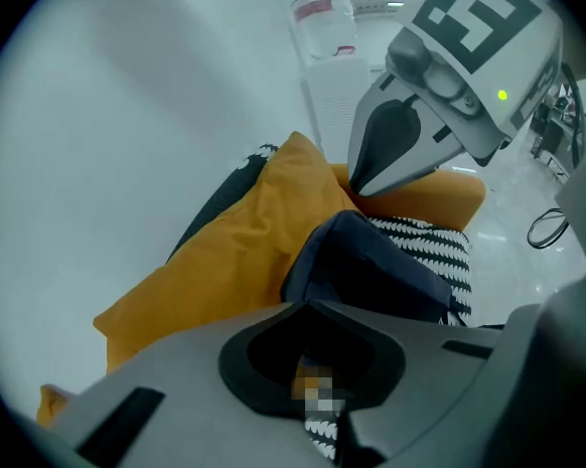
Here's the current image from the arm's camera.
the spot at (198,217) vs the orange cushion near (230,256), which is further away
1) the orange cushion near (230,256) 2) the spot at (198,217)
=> 2)
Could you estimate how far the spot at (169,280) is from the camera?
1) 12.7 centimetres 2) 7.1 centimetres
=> 1)
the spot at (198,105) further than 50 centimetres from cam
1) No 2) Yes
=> 1)
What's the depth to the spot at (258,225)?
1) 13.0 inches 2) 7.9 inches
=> 2)
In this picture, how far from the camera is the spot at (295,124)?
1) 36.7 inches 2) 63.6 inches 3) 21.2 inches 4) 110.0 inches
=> 3)
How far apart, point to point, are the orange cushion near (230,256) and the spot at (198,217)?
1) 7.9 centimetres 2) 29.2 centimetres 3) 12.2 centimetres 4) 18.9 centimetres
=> 4)
